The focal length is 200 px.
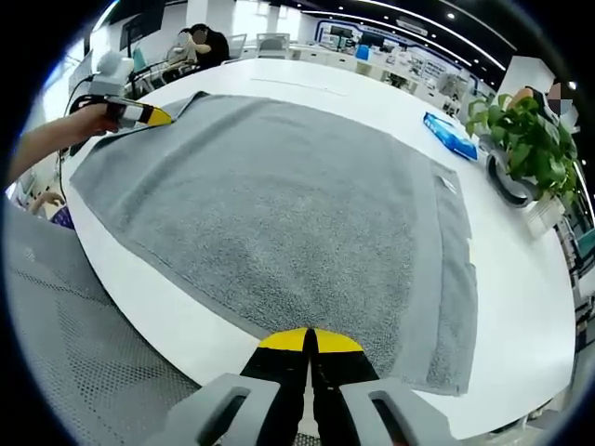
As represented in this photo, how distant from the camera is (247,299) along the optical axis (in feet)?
0.40

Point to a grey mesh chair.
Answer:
(85, 354)

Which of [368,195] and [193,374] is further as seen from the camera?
[368,195]

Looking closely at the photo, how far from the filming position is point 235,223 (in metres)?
0.15

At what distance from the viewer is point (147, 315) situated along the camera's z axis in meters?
0.10

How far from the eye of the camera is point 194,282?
0.12 metres

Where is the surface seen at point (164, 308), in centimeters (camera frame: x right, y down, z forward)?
(-10.1, 5.1, 10.7)

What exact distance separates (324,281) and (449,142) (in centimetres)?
46.0

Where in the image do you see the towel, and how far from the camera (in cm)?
(280, 205), 16.7 cm

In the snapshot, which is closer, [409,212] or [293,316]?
[293,316]

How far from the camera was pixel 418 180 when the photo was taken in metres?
0.23

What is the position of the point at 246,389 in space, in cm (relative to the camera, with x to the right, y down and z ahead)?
(-2.1, 5.5, 5.2)

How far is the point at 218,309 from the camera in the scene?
0.378 ft

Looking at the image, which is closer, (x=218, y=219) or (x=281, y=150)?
(x=218, y=219)

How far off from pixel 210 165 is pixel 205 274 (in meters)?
0.12

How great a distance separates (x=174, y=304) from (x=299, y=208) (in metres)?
0.13

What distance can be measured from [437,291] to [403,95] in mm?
871

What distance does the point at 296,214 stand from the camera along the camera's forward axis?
16.4cm

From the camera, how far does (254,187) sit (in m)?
0.17
